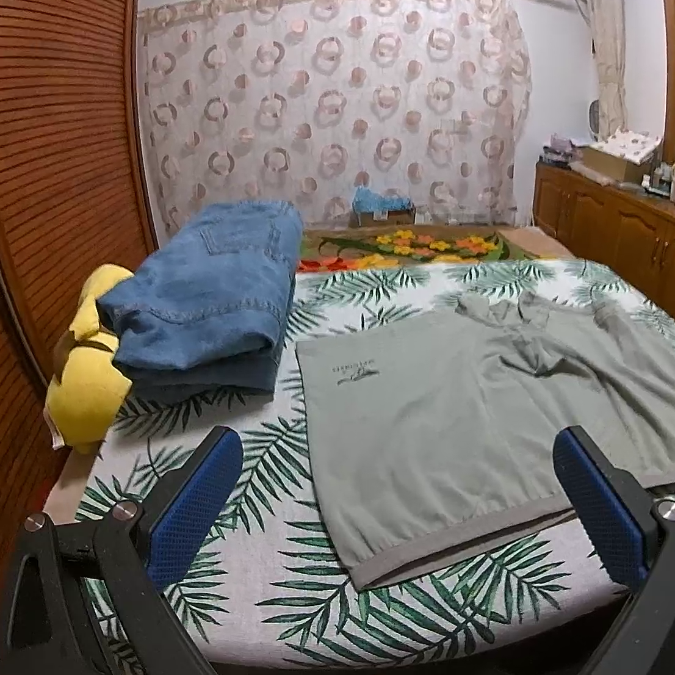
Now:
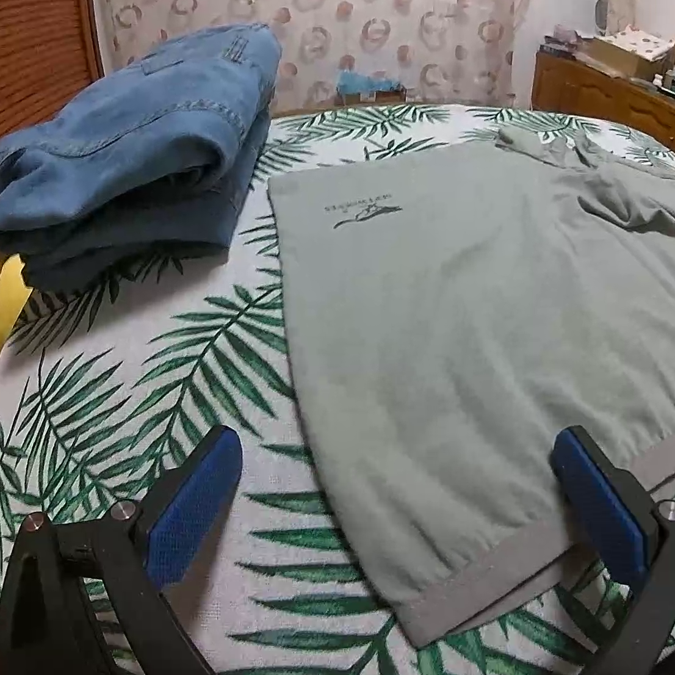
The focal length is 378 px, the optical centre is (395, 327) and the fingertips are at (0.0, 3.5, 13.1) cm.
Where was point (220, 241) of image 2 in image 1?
[269, 388]
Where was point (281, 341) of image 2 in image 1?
[306, 451]
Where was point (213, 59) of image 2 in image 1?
[259, 256]
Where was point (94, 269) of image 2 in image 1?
[185, 394]
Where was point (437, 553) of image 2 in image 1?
[369, 546]
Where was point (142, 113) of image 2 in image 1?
[217, 299]
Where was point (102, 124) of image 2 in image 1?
[187, 295]
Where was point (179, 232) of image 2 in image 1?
[243, 381]
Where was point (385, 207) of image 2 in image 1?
[369, 371]
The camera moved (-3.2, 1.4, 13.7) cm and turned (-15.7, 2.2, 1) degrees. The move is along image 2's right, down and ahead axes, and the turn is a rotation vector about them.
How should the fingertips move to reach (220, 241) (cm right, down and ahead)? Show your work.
In image 1: (269, 388)
Lens distortion: too large to triangulate
Depth ≈ 17.5 cm
Right of the camera ≈ -9.0 cm
Down from the camera ≈ -4.4 cm
Offset = (right, down, depth) - fingertips = (-9.0, -4.4, 17.5) - (0.0, 3.5, 13.1) = (-9.0, -7.9, 4.4) cm
Between the fingers? no
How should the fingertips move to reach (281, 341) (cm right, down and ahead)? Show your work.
In image 1: (306, 451)
Lens distortion: too large to triangulate
Depth ≈ 14.3 cm
Right of the camera ≈ -4.5 cm
Down from the camera ≈ 0.6 cm
Offset = (right, down, depth) - fingertips = (-4.5, 0.6, 14.3) - (0.0, 3.5, 13.1) = (-4.5, -2.9, 1.2) cm
Between the fingers? no
